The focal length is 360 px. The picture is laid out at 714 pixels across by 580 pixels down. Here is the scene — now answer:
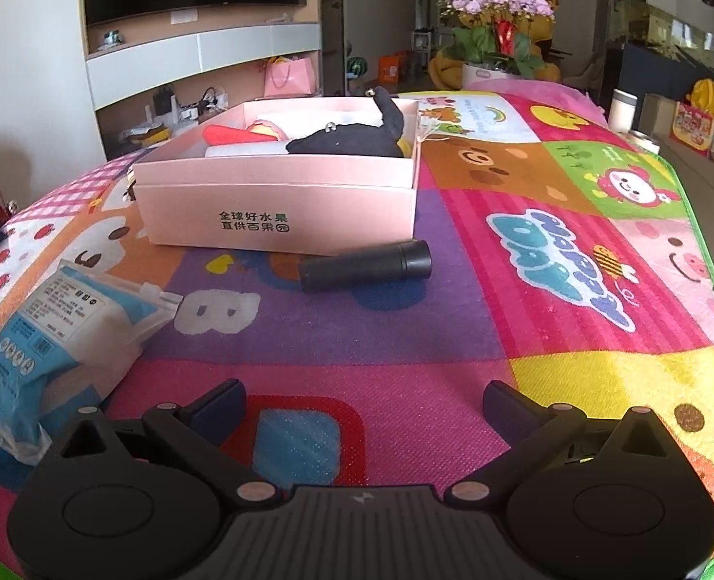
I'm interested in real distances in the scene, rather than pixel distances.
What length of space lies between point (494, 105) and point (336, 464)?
61.5 centimetres

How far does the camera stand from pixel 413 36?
448.9cm

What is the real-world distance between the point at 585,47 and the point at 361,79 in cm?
334.9

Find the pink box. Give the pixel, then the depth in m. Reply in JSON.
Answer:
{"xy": [280, 213], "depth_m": 0.214}

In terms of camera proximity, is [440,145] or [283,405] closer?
[283,405]

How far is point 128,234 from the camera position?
272mm

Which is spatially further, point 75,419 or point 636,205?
point 636,205

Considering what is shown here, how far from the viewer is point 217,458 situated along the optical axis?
0.064 meters

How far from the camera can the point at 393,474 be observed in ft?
0.408

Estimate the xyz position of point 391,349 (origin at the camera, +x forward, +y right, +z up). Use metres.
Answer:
(0.173, 0.016, -0.028)

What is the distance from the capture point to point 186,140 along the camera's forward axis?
26.8cm

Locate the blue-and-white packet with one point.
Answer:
[61, 330]

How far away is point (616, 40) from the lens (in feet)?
4.619

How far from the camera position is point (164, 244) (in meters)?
0.247

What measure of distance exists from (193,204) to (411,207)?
0.462ft

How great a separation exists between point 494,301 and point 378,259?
0.071m

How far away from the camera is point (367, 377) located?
0.161 meters

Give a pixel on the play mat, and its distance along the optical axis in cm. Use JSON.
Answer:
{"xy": [577, 359], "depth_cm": 16.1}

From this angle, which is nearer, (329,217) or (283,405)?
(283,405)

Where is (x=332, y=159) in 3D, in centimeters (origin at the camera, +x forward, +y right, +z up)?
(18.9, -1.4, 7.1)
